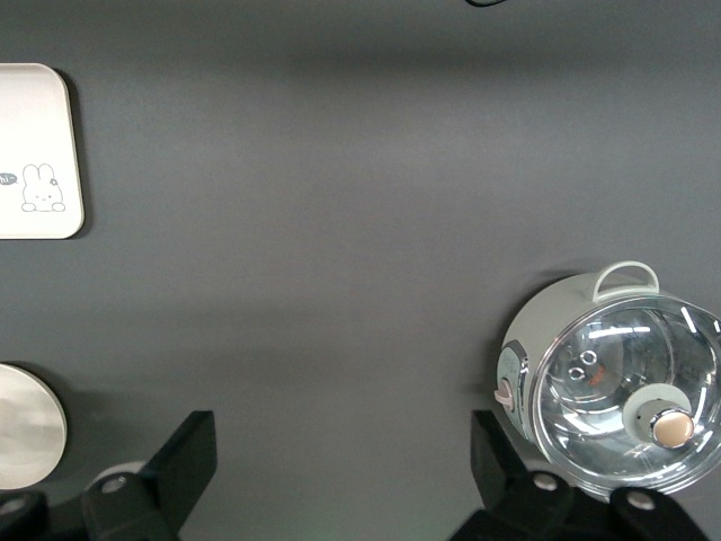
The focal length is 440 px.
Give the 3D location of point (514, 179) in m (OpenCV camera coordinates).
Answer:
(0.196, -0.120, 0.565)

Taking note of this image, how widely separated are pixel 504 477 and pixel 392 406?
535 millimetres

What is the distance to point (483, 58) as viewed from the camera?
0.538 metres

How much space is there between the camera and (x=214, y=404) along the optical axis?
634mm

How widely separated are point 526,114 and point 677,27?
202mm

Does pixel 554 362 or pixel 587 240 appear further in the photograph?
pixel 587 240

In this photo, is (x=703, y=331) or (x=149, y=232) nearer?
(x=703, y=331)

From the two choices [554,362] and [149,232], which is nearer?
[554,362]

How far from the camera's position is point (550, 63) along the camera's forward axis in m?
0.537

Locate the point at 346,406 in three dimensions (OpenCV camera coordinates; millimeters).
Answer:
(-25, 194, 630)

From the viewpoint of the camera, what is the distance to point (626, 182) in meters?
0.562

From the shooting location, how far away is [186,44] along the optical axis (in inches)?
21.34

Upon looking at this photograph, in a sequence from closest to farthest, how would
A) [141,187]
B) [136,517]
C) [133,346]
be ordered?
1. [136,517]
2. [141,187]
3. [133,346]

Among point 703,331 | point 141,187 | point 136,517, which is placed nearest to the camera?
point 136,517

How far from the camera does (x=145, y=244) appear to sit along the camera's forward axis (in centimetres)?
59.1

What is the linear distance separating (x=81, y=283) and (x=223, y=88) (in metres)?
0.334

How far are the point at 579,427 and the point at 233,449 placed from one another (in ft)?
1.577

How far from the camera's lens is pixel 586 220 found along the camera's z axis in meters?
0.572

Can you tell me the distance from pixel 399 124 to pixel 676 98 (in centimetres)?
34.8

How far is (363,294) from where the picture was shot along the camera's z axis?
1.963 ft

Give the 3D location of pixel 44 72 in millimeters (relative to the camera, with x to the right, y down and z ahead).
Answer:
(-405, -253, 548)

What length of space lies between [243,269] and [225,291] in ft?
0.132

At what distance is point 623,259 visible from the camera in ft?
1.905
